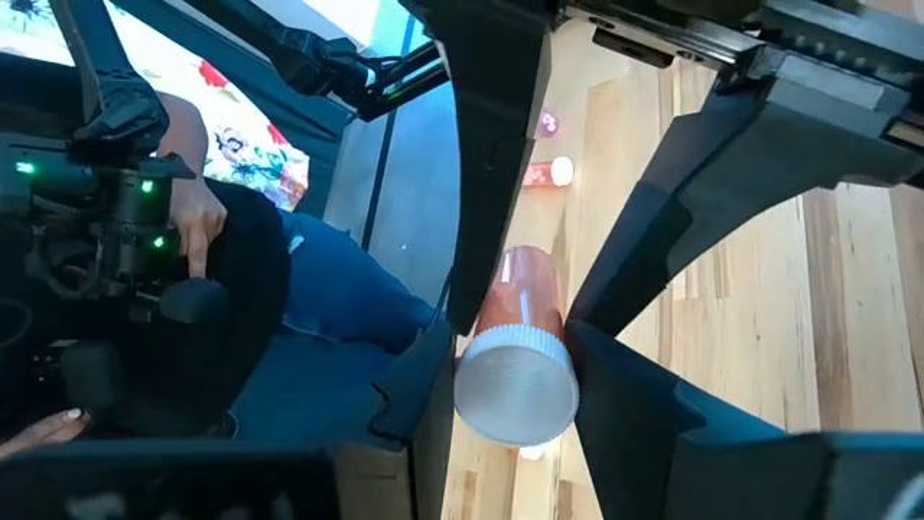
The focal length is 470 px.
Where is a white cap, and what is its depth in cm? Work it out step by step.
Position in the image: (517, 395)
Edges: (516, 324), (516, 445)
Span in pixels = 445 − 324 = 121 px
Physical span ≈ 2.6 cm
Depth = focal length × physical span / span in pixels = 470 × 2.6 / 121 = 10.1 cm
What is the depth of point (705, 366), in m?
0.33
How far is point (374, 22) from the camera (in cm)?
280.7
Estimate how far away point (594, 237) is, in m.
0.42
